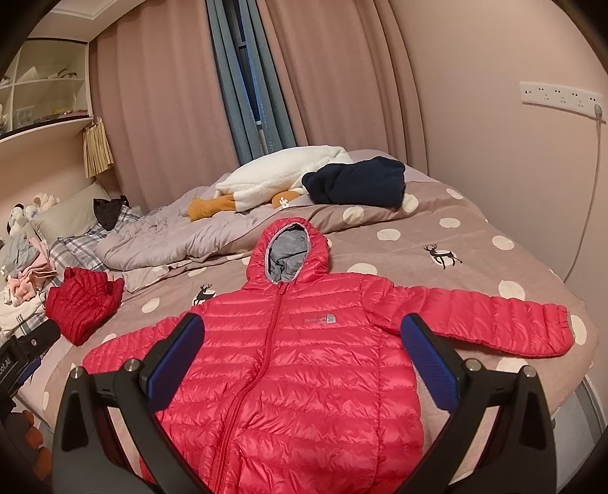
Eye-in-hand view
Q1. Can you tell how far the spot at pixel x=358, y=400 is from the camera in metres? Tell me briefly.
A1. Around 0.227 m.

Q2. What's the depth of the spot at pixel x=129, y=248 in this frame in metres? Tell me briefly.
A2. Around 0.786 m.

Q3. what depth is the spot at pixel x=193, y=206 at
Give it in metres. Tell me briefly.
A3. 0.897 m.

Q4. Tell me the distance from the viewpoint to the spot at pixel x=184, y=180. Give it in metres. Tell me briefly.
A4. 1.324 m, roughly.

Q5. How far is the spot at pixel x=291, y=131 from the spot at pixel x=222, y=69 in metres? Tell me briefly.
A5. Roughly 0.585 m in a straight line.

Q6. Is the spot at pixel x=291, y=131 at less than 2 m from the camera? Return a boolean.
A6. true

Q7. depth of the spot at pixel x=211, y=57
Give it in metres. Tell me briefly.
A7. Roughly 0.944 m from the viewpoint.

